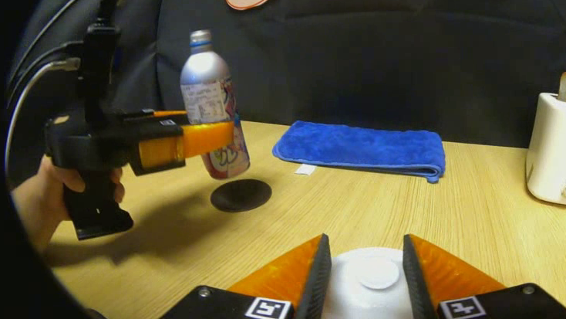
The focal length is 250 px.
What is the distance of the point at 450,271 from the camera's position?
8.6cm

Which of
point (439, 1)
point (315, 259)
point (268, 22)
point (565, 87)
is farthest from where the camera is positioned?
point (268, 22)

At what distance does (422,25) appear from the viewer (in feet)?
1.181

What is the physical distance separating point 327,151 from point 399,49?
287 millimetres

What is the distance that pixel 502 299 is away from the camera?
48 millimetres

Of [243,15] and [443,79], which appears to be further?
[243,15]

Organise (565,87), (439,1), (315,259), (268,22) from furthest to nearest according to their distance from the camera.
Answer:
1. (268,22)
2. (439,1)
3. (565,87)
4. (315,259)

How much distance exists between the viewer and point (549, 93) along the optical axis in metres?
0.249

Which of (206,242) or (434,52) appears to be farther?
(434,52)

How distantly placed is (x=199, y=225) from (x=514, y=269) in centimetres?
37.2

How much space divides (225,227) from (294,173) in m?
0.180

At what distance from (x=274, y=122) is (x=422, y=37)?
496mm

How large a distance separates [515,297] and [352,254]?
0.376 feet

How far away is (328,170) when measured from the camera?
0.434 metres

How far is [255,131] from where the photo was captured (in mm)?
696

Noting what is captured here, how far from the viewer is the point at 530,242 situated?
0.507 feet

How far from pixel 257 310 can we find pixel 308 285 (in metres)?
0.033

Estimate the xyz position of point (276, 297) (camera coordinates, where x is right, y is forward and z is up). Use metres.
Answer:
(-0.008, 0.092, -0.067)

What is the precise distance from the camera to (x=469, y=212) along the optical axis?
245 millimetres

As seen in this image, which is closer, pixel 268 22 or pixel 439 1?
pixel 439 1

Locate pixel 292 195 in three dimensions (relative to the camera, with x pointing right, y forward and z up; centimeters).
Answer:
(1.3, 36.7, -6.0)

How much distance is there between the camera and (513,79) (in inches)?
11.55

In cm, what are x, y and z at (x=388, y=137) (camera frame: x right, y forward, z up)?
(22.5, 49.1, 5.3)
